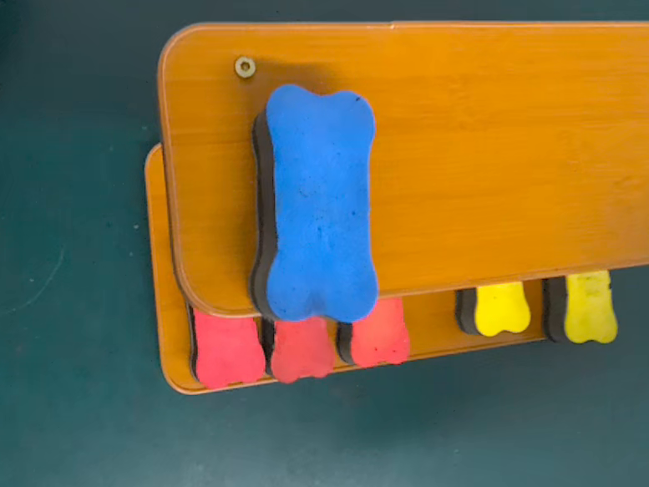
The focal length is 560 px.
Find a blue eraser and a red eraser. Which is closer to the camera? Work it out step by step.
Blue eraser: pixel (312, 131), depth ≈ 17.8 cm
Red eraser: pixel (229, 357), depth ≈ 29.6 cm
Depths: 17.8 < 29.6
Closer to the camera: blue eraser
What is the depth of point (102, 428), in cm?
30.5
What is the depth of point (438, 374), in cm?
35.1
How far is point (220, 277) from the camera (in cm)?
18.7
